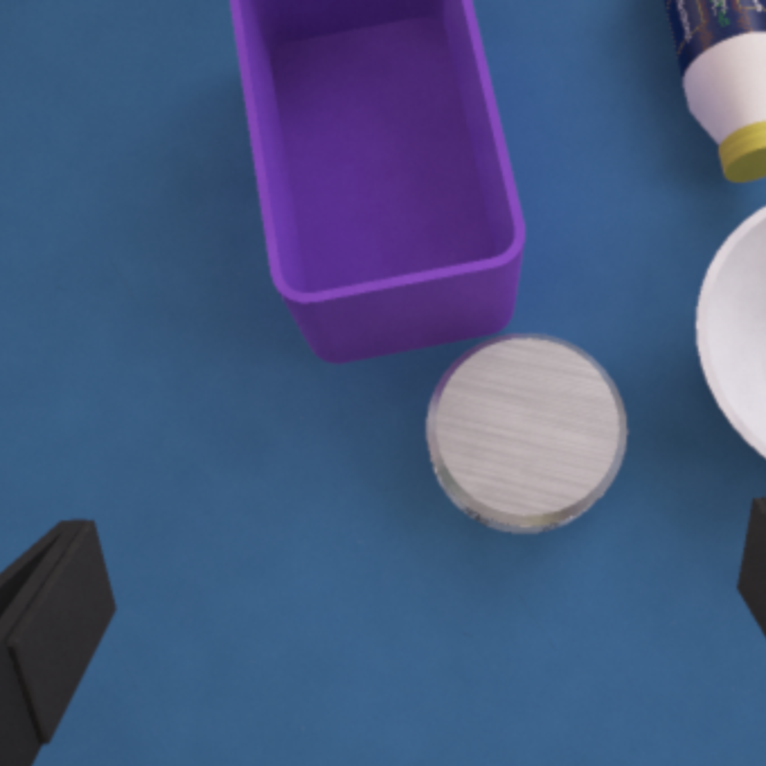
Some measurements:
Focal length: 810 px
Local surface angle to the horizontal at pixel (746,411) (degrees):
49
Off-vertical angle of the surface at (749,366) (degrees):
46
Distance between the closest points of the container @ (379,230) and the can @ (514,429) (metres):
0.012
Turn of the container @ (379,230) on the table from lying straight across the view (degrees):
80
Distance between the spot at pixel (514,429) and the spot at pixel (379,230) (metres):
0.129
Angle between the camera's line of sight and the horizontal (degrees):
72
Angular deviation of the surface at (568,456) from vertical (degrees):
90
